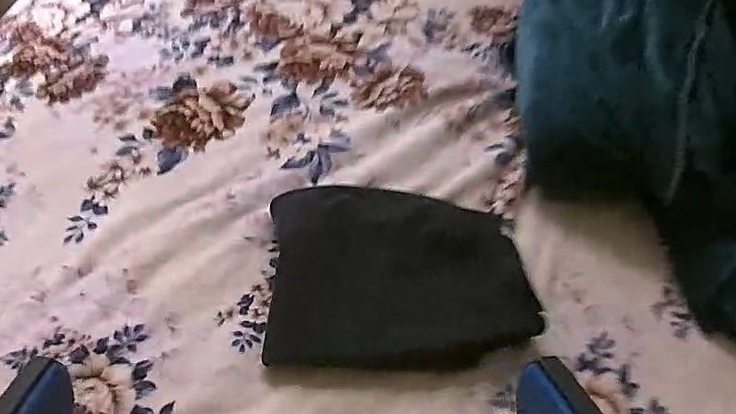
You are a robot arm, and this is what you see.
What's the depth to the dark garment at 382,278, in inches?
It's 25.7 inches away.
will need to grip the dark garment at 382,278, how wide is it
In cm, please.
30.6 centimeters, roughly.
